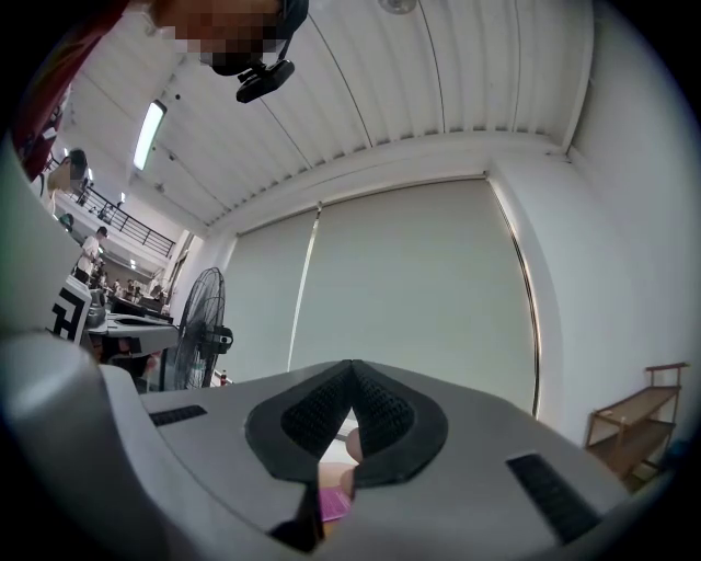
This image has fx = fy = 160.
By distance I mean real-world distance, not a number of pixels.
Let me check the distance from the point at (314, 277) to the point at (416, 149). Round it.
Approx. 1.5 m
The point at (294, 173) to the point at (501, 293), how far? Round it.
Approx. 2.4 m
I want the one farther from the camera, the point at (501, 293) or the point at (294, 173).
The point at (294, 173)
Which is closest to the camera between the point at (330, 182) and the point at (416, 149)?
The point at (416, 149)
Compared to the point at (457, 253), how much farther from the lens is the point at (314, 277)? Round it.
Approx. 0.4 m
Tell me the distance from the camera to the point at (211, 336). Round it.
Approx. 0.7 m
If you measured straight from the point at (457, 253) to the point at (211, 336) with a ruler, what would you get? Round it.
Approx. 1.6 m
